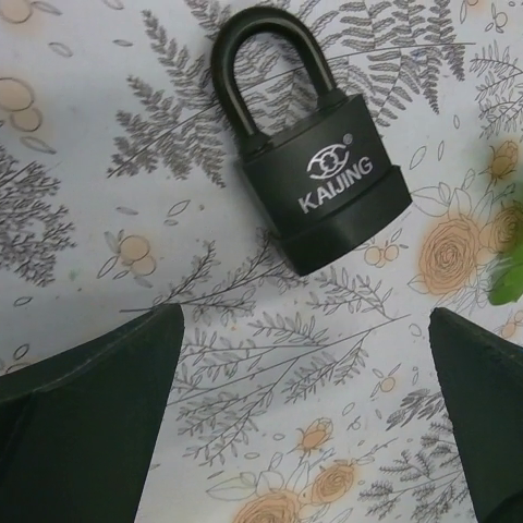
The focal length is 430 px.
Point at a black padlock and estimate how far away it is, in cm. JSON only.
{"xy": [328, 187], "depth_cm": 15.3}
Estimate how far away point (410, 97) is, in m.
0.19
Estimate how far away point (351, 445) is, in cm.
23.6
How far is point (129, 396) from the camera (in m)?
0.11
